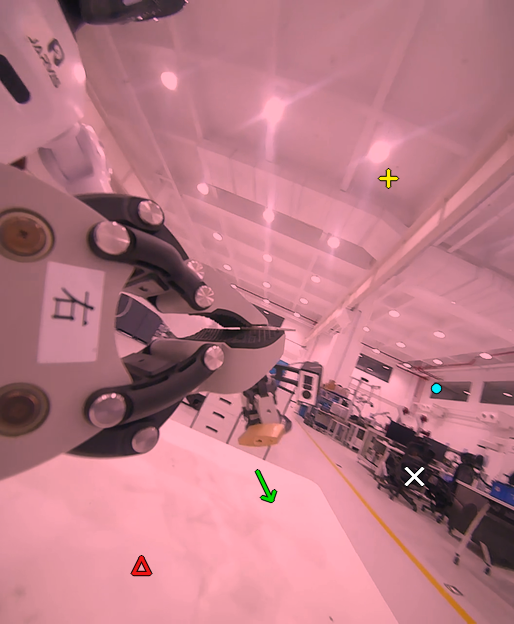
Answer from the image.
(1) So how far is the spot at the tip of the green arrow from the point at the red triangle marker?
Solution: 0.282 m.
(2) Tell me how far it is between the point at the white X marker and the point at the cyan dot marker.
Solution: 3.057 m.
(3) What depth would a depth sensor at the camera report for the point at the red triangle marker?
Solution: 0.203 m.
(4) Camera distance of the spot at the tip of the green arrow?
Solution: 0.431 m.
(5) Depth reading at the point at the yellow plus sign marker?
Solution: 2.615 m.
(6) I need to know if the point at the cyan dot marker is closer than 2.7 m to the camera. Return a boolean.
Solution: False
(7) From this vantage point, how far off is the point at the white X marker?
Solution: 3.397 m.
